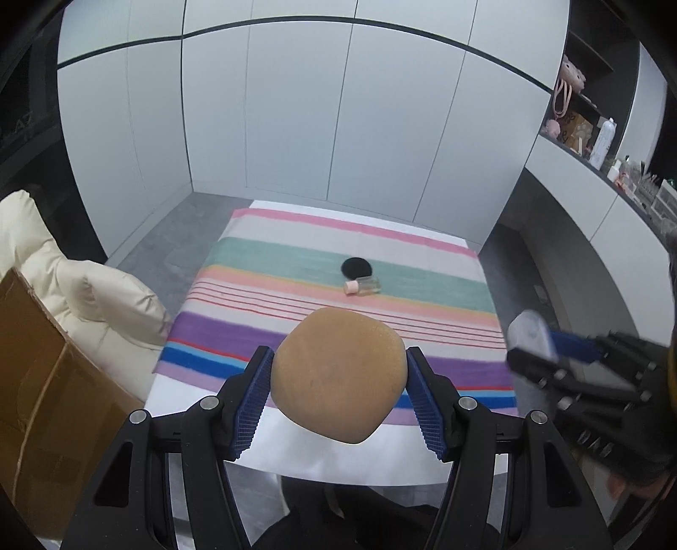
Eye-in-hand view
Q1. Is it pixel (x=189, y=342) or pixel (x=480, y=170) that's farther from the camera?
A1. From the camera's viewpoint, the farther of pixel (x=189, y=342) and pixel (x=480, y=170) is pixel (x=480, y=170).

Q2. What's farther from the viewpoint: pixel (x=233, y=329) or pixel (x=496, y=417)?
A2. As for pixel (x=233, y=329) and pixel (x=496, y=417), the farther away is pixel (x=233, y=329).

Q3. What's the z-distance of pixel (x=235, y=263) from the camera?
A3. Looking through the camera, pixel (x=235, y=263) is about 45 cm away.

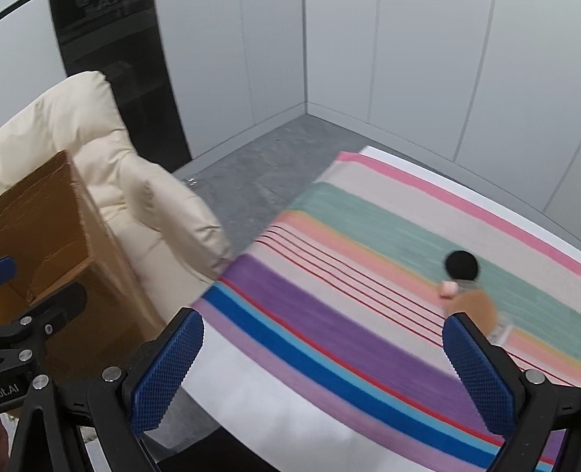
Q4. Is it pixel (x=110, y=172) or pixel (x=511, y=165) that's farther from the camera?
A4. From the camera's viewpoint, the farther of pixel (x=110, y=172) and pixel (x=511, y=165) is pixel (x=511, y=165).

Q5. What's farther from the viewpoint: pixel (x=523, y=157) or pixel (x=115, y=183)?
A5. As for pixel (x=523, y=157) and pixel (x=115, y=183), the farther away is pixel (x=523, y=157).

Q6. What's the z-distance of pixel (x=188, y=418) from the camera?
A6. Looking through the camera, pixel (x=188, y=418) is about 65 cm away.

